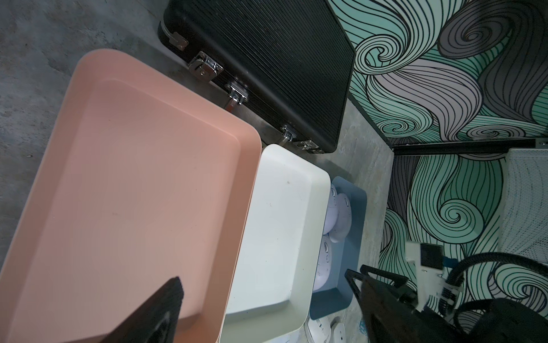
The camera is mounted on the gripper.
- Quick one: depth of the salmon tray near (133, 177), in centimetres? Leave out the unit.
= 20.5
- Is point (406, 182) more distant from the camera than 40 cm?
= Yep
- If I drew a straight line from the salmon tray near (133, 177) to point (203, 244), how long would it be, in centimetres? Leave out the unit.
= 11.4
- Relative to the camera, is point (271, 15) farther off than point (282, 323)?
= Nope
